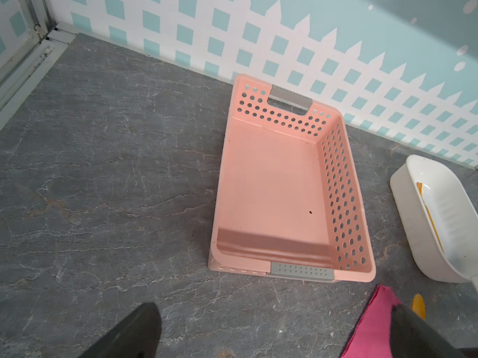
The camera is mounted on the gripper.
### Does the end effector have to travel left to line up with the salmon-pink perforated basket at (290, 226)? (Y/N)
N

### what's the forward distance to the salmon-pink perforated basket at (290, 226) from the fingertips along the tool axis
approx. 25.1 centimeters

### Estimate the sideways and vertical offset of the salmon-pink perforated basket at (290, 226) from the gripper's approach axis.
right by 3.3 centimeters, then down by 14.2 centimeters

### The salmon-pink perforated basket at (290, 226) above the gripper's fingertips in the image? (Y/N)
Y

